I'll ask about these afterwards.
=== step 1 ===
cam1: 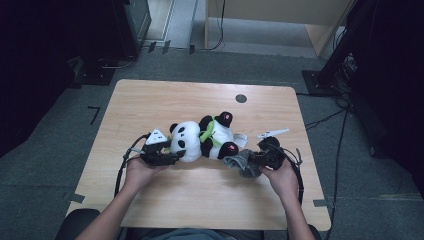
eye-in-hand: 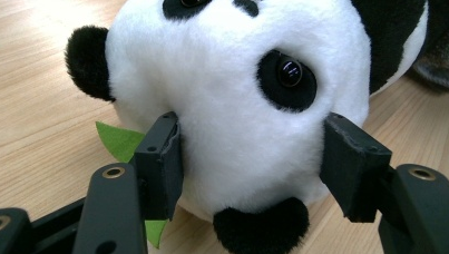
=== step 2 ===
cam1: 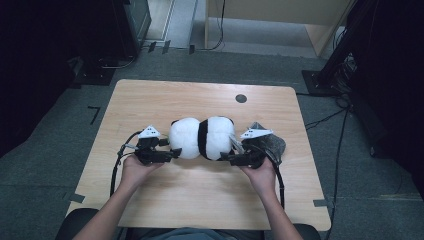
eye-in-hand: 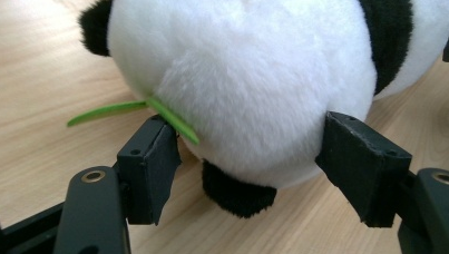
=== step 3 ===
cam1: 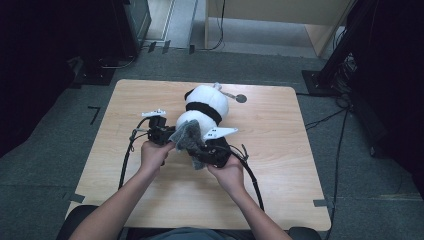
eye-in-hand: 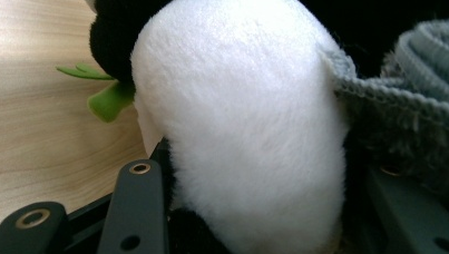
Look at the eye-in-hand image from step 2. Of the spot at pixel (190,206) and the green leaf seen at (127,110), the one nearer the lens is the spot at pixel (190,206).
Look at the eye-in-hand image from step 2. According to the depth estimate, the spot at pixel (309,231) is 153 mm from the camera.
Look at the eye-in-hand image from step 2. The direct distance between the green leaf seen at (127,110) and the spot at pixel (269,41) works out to 111 mm.
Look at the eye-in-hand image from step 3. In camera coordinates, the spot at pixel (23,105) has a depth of 167 mm.
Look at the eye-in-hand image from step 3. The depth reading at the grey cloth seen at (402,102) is 62 mm.
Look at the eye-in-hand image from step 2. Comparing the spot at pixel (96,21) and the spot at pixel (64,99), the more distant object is the spot at pixel (64,99).
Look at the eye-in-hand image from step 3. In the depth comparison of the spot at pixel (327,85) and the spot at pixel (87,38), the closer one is the spot at pixel (327,85).
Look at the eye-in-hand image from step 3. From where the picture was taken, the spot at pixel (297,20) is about 83 mm away.
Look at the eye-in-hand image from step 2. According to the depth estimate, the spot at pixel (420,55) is 142 mm from the camera.
